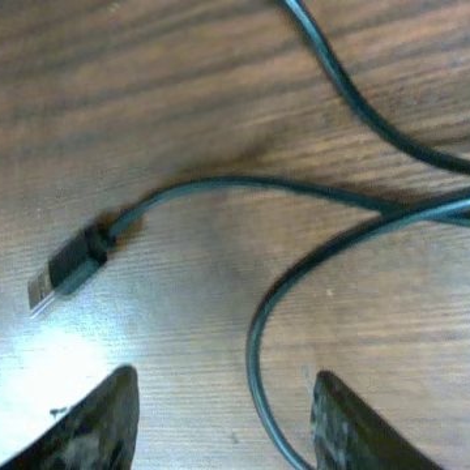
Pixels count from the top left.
* **fingertip-to-small plug lateral offset:** left: 0.04m
* **forward reach from the gripper tips to the small plug:** 0.03m
